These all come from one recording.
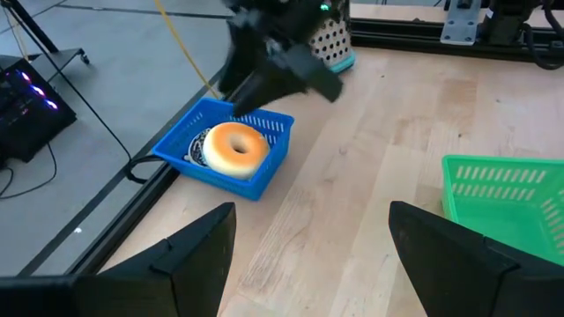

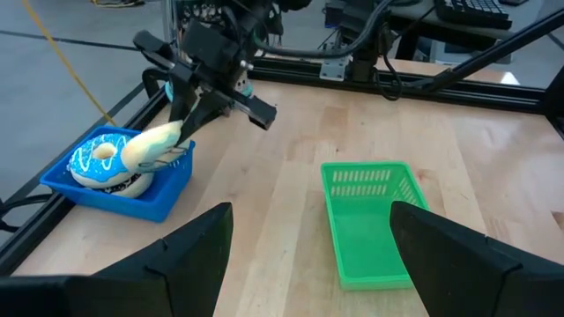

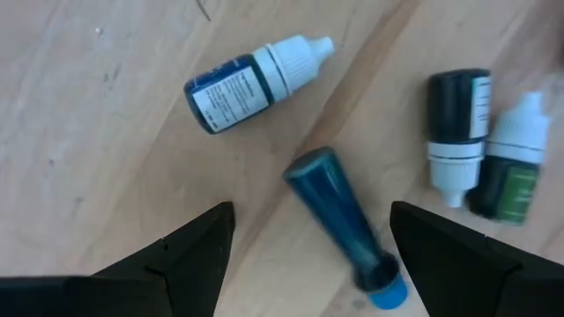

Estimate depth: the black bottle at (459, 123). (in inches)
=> 3.7 inches
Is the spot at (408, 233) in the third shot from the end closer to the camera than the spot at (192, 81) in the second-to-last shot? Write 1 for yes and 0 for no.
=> 1
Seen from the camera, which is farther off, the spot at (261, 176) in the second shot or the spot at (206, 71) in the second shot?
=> the spot at (261, 176) in the second shot
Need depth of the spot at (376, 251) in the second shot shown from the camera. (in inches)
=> 13.3 inches
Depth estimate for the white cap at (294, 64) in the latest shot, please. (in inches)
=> 3.5 inches
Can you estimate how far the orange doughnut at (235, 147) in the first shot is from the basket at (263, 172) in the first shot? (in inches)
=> 2.0 inches
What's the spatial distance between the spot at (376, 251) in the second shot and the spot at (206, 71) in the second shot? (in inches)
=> 11.2 inches
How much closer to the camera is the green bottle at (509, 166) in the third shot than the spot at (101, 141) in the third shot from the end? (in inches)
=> 69.1 inches
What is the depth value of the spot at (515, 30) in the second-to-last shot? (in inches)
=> 26.8 inches
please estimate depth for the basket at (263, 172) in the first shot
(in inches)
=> 13.0 inches
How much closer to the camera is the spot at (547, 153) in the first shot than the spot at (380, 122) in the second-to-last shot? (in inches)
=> 7.4 inches
